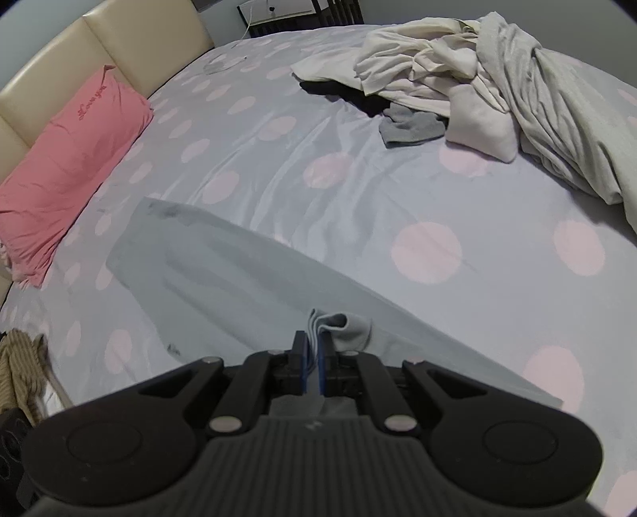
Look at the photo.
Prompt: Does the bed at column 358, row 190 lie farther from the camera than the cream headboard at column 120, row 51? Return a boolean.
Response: false

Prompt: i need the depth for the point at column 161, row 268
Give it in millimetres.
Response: Around 397 millimetres.

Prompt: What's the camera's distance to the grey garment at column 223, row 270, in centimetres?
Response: I'd say 35.4 centimetres.

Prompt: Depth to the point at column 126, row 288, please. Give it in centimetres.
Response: Its depth is about 40.6 centimetres.

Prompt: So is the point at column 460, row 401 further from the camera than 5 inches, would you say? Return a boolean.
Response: false

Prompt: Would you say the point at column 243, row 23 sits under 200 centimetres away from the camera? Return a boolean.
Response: true

